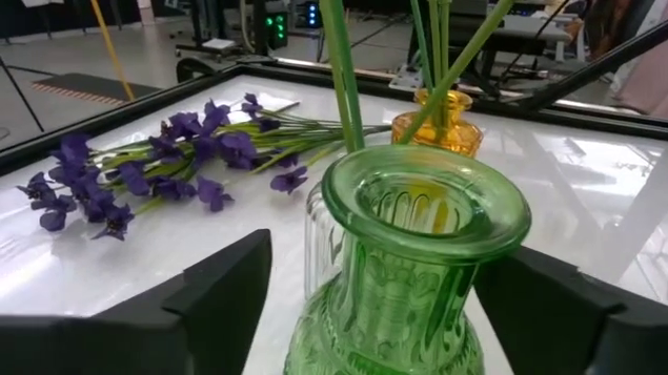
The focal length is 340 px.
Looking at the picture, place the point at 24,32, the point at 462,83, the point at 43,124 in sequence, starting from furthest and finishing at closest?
the point at 24,32 > the point at 43,124 > the point at 462,83

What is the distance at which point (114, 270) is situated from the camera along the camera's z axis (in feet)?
0.760

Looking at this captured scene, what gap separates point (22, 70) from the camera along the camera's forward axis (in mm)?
3463

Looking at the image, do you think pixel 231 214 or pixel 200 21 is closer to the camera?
pixel 231 214

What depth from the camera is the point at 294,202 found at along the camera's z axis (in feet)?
1.022

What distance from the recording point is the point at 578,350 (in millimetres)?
63

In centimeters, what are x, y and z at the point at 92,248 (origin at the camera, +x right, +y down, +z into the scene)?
(-17.6, 4.5, 24.7)

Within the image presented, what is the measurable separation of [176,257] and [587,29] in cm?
417.5

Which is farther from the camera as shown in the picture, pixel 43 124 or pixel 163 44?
pixel 163 44

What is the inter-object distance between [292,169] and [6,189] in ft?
0.827

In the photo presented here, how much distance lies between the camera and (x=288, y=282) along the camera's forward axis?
233 millimetres

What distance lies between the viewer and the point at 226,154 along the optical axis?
326 mm

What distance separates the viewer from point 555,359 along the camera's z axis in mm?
69

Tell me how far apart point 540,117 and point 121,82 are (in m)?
3.803

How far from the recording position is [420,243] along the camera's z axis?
77mm

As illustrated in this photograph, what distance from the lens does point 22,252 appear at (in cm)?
23.9

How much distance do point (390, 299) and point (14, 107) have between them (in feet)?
12.214

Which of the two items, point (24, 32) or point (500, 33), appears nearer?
point (500, 33)

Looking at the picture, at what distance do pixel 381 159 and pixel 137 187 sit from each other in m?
0.250

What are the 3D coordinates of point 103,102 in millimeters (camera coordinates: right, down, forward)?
(-1947, -720, 2883)

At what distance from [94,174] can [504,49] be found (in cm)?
111.2

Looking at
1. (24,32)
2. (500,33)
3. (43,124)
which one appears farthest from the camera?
(24,32)

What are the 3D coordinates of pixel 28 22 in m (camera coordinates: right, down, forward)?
(-3.764, -2.037, 4.238)
